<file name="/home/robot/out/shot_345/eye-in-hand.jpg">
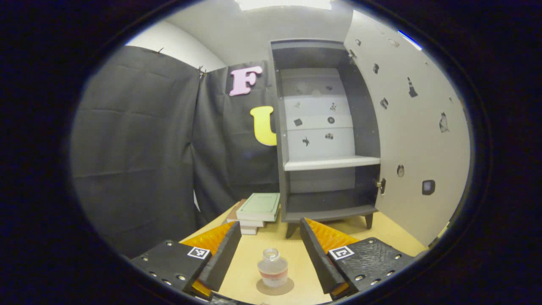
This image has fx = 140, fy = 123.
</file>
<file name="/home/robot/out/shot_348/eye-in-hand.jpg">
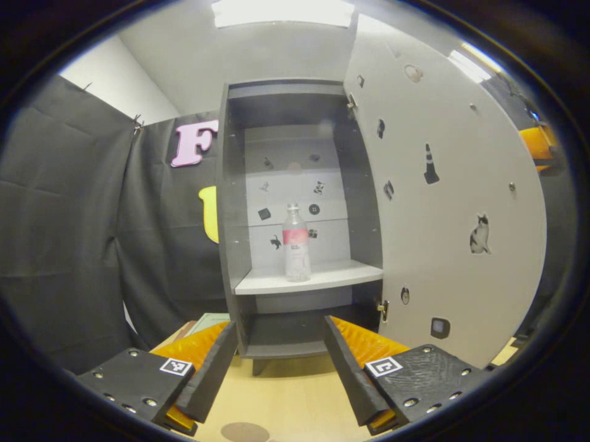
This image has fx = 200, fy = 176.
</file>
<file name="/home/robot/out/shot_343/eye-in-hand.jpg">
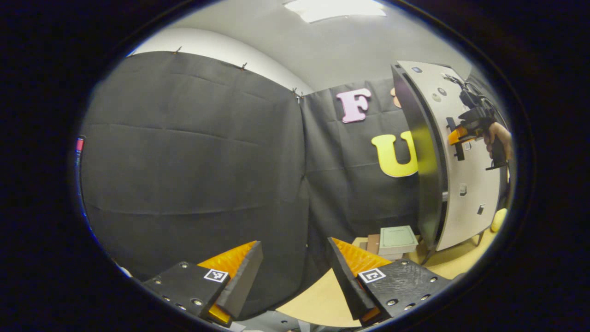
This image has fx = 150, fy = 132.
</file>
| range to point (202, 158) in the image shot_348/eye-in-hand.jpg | 940 mm |
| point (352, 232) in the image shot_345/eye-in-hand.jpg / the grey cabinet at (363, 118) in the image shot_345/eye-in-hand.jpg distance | 578 mm |
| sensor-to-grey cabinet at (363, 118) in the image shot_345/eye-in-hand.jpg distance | 493 mm |
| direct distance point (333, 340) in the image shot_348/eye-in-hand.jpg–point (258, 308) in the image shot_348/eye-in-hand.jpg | 640 mm |
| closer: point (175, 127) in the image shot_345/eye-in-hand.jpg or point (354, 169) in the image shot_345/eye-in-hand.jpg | point (354, 169) in the image shot_345/eye-in-hand.jpg |
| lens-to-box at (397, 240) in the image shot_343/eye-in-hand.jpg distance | 489 mm |
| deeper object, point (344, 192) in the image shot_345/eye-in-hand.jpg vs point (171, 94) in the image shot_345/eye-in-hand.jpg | point (171, 94) in the image shot_345/eye-in-hand.jpg |
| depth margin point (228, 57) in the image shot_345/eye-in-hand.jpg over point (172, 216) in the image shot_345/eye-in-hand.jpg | 1330 mm |
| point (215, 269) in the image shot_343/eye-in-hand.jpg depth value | 75 mm |
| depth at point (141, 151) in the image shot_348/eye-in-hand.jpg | 873 mm |
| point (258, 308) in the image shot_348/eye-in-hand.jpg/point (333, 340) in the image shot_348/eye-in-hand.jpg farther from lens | point (258, 308) in the image shot_348/eye-in-hand.jpg |
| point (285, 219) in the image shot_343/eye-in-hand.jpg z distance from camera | 887 mm |
